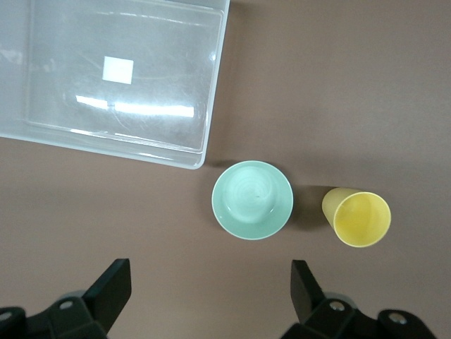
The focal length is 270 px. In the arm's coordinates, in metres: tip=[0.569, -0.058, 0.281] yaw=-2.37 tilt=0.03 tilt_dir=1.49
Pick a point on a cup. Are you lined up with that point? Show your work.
Cup: at (357, 215)
Where the gripper would land: (225, 192)
Error right in the image ~ 0.208 m
Error up in the image ~ -0.037 m
Image right, in the arm's axes = (cos(yaw), sin(yaw)) = (cos(-2.37), sin(-2.37)) = (-0.717, -0.697)
Image up, in the arm's axes = (-sin(yaw), cos(yaw)) = (0.697, -0.717)
Move = error right * image right + error up * image up = 0.208 * (-0.717, -0.697) + (-0.037) * (0.697, -0.717) = (-0.175, -0.118) m
New position = tip + move = (0.569, -0.058) + (-0.175, -0.118) = (0.394, -0.176) m
Distance to move = sqrt((-0.175)**2 + (-0.118)**2) = 0.211 m
Lined up (within 0.02 m)? 0.211 >= 0.02, so no
